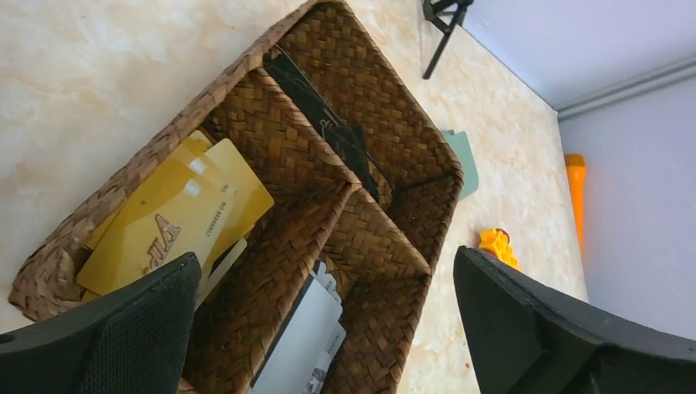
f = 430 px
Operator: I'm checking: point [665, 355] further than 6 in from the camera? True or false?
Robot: false
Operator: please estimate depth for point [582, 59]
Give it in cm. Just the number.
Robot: 76
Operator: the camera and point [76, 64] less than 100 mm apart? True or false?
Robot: false
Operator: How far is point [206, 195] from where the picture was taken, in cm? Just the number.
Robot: 24
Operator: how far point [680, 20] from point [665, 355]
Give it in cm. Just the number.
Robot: 82
